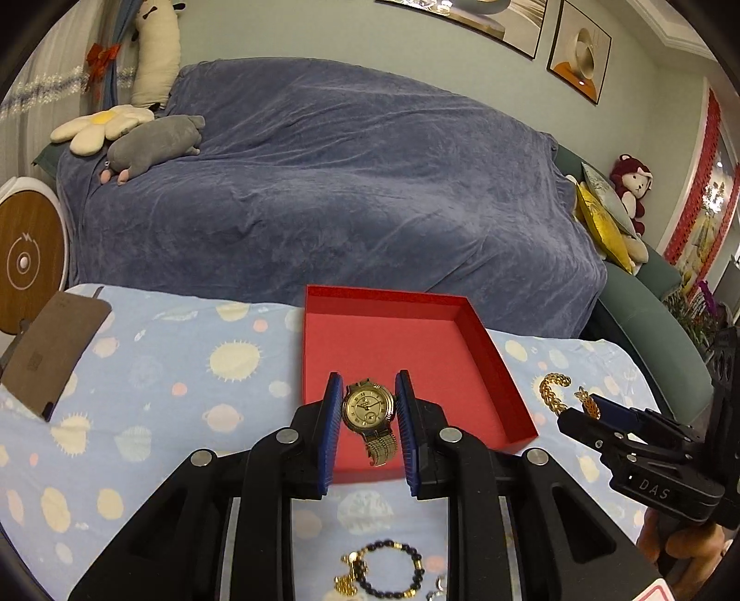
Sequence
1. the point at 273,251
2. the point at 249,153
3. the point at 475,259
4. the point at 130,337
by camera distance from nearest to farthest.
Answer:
the point at 130,337, the point at 273,251, the point at 475,259, the point at 249,153

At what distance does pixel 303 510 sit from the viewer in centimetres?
20.2

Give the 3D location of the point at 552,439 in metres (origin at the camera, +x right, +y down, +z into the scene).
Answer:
(0.246, 0.175, 0.304)

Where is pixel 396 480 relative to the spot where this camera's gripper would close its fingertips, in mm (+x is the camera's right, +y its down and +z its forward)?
(24, 129, 112)

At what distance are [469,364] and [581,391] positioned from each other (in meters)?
0.236

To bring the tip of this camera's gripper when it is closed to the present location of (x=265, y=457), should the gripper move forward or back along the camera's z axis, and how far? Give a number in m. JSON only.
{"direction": "back", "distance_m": 0.067}

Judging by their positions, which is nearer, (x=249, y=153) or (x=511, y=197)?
(x=249, y=153)

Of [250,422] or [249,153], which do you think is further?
[249,153]

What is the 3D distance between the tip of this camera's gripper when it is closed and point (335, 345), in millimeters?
236

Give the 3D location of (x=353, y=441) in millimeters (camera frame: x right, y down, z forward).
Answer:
(-19, 132, 269)

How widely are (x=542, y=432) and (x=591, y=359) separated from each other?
27.3cm

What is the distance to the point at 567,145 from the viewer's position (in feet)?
4.177

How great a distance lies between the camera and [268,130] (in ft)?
3.010

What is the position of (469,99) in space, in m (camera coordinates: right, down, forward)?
(0.492, -1.069, 1.094)

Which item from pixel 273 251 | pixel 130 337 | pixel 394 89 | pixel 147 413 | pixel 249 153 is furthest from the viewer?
pixel 394 89

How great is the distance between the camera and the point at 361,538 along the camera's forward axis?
19.1cm

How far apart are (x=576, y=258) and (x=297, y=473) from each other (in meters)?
1.250

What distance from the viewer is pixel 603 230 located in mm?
1005

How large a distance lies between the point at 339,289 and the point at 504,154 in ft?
4.112

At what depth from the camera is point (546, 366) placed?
42.1 centimetres

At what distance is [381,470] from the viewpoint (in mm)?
212

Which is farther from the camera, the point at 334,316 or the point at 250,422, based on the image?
the point at 334,316

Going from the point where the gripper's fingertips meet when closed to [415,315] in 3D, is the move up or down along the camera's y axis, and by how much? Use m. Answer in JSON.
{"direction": "up", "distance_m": 0.029}

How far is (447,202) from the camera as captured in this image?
92.2 centimetres

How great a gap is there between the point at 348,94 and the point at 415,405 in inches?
48.98

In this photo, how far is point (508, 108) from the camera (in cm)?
116.7

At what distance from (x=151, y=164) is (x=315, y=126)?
25.06 inches
